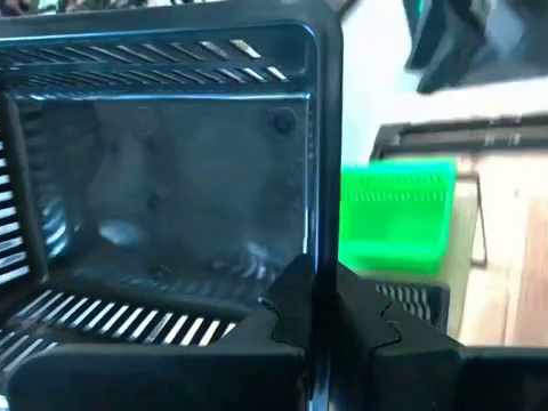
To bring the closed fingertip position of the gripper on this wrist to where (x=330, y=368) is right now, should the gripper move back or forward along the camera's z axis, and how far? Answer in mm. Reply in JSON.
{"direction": "back", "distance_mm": 21}

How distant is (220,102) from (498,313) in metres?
0.454

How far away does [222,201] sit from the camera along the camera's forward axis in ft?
0.588

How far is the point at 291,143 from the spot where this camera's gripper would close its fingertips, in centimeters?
7.1

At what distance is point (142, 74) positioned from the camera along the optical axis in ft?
0.512

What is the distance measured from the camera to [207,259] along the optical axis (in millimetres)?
191

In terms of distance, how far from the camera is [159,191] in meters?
0.189

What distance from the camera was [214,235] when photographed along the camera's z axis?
0.186 meters

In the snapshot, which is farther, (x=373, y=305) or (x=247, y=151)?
(x=247, y=151)

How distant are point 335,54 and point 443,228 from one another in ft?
1.131

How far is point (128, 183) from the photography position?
0.636 feet

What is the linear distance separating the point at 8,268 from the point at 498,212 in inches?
23.02

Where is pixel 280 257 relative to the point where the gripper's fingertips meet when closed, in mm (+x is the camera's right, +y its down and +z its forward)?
(-11, 5, 68)

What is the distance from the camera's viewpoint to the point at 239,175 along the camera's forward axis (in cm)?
17.3

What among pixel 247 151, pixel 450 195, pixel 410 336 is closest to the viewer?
pixel 410 336

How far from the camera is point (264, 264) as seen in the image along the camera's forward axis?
0.592 feet

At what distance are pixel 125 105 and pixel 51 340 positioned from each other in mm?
118

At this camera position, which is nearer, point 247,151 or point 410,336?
point 410,336

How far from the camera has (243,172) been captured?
172 millimetres

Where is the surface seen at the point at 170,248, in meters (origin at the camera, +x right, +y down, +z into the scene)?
(-0.054, 0.022, 0.196)

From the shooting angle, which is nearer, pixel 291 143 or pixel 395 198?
pixel 291 143

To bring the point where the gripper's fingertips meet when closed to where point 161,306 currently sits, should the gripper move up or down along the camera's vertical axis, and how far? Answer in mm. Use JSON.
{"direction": "down", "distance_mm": 33}

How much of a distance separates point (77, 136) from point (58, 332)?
0.099 metres

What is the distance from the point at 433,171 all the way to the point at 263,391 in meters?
0.432

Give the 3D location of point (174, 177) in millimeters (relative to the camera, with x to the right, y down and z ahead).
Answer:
(-49, -14, 185)

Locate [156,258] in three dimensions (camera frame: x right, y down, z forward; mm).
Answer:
(-63, 28, 200)

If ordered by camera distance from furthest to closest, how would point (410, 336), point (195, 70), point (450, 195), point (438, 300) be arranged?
point (450, 195) → point (438, 300) → point (195, 70) → point (410, 336)
